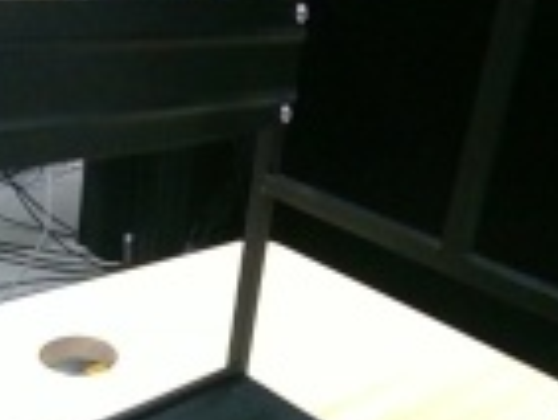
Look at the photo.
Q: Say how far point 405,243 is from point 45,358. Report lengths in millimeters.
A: About 228 mm.
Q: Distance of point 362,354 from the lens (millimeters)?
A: About 535 mm.
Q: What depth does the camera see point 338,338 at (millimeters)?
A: About 554 mm.
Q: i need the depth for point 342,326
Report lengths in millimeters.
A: About 571 mm.
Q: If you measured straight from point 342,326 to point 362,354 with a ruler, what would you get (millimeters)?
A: About 39 mm.
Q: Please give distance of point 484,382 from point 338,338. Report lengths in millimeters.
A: About 95 mm.
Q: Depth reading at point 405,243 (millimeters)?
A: About 379 mm.
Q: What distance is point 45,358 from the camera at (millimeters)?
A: About 485 mm.
